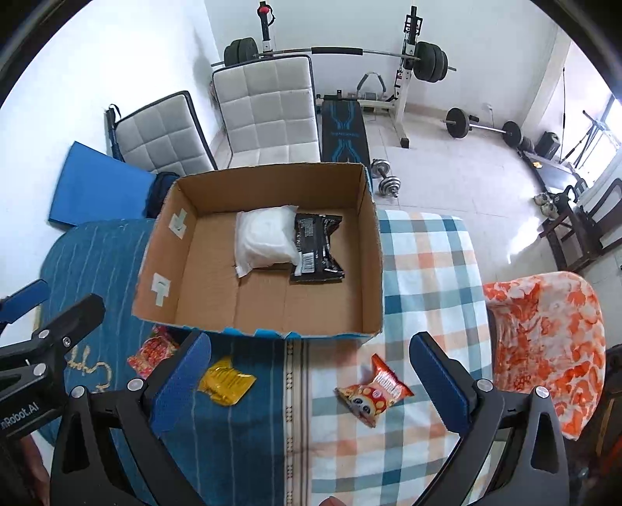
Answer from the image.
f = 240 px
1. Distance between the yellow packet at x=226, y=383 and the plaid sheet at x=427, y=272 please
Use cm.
Roughly 36.4 centimetres in a straight line.
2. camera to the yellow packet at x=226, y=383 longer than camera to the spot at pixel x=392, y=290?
no
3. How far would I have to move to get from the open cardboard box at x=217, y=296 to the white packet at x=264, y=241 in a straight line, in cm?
About 12.5 centimetres.
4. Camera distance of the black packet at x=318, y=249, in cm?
About 36.6 centimetres.
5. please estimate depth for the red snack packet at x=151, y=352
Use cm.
31.8 centimetres or so.
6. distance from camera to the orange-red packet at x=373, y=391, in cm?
The orange-red packet at x=373, y=391 sits about 28.7 centimetres away.
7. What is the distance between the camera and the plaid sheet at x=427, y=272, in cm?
The depth is 37.2 centimetres.
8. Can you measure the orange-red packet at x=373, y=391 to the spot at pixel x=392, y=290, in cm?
About 15.9 centimetres.
